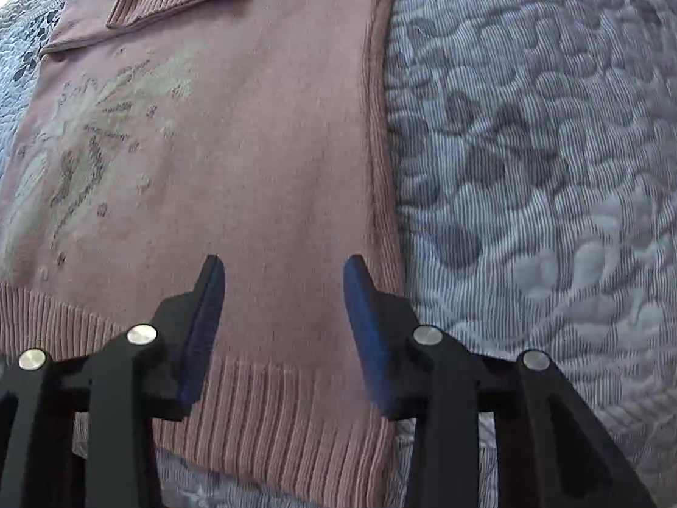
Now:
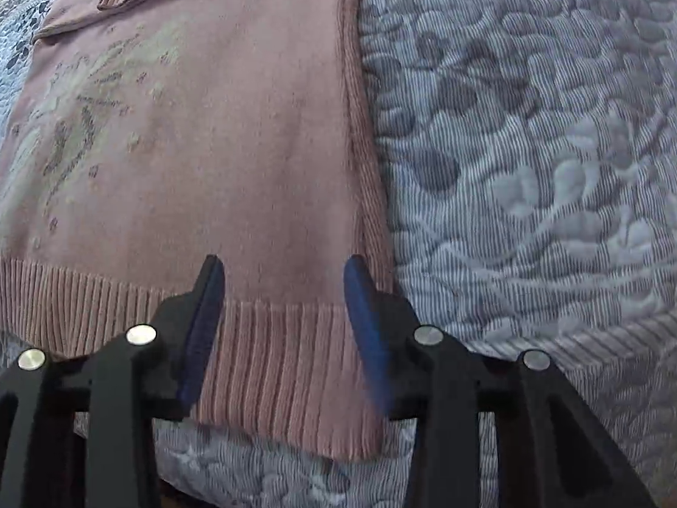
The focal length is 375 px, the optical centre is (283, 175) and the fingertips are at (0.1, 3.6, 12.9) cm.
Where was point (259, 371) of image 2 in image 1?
[270, 430]
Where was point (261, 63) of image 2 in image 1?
[278, 108]
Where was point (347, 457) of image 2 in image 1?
out of view
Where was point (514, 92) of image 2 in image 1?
[543, 165]
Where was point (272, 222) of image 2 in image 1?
[287, 286]
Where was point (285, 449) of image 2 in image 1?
[292, 498]
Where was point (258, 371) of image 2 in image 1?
[269, 429]
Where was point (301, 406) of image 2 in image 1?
[310, 463]
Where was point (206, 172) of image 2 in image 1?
[219, 226]
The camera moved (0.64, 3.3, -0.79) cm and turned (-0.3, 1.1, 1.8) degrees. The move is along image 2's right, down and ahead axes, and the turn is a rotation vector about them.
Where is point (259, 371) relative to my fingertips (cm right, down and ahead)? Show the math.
Same point in image 1: (270, 430)
Lens distortion: too large to triangulate
Depth ≈ 17.3 cm
Right of the camera ≈ -1.2 cm
Down from the camera ≈ 10.1 cm
From the fingertips = (right, down, depth) - fingertips = (-1.2, 10.1, 17.3) - (0.1, 3.6, 12.9) = (-1.3, 6.5, 4.4) cm
Between the fingers? no
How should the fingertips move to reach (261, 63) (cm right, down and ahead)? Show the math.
Same point in image 1: (278, 108)
Lens distortion: too large to triangulate
Depth ≈ 24.3 cm
Right of the camera ≈ -1.5 cm
Down from the camera ≈ -7.5 cm
From the fingertips = (right, down, depth) - fingertips = (-1.5, -7.5, 24.3) - (0.1, 3.6, 12.9) = (-1.6, -11.1, 11.4) cm
Between the fingers? no
